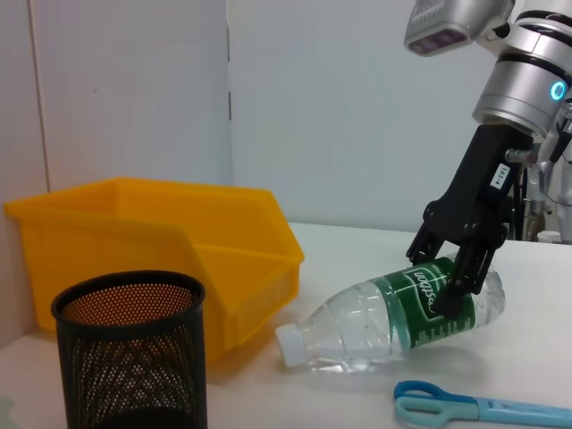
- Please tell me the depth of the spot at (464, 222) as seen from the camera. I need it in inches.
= 15.6
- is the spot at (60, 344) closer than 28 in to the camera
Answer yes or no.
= Yes.
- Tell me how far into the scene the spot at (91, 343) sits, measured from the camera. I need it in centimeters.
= 27.7
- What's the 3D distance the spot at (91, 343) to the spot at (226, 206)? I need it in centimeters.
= 25.3
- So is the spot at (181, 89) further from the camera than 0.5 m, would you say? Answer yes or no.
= Yes.
